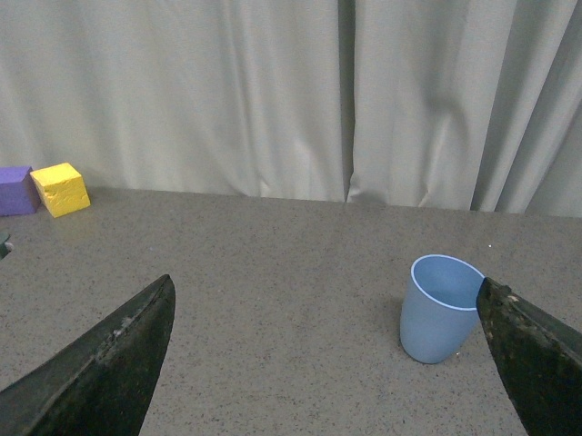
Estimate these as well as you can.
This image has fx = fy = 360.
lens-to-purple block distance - 58 centimetres
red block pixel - not found
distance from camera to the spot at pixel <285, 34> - 53 centimetres
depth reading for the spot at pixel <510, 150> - 61 centimetres
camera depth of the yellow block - 59 centimetres
